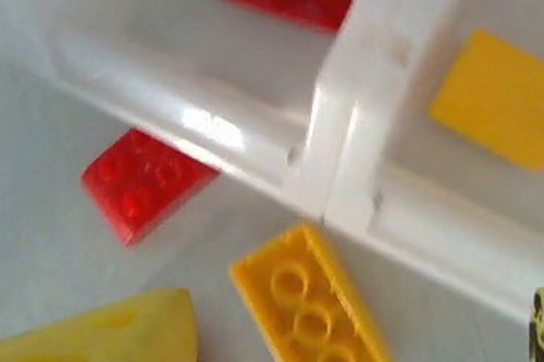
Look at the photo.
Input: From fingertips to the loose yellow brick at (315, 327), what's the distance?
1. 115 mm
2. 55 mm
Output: 1.
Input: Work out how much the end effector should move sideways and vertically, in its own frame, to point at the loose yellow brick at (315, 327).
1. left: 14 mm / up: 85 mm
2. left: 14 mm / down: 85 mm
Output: 2.
